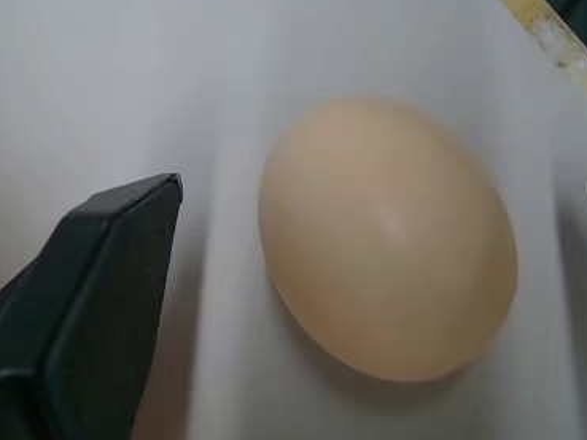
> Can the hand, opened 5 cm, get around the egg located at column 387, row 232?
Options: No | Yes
Yes
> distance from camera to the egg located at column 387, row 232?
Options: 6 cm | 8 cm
8 cm
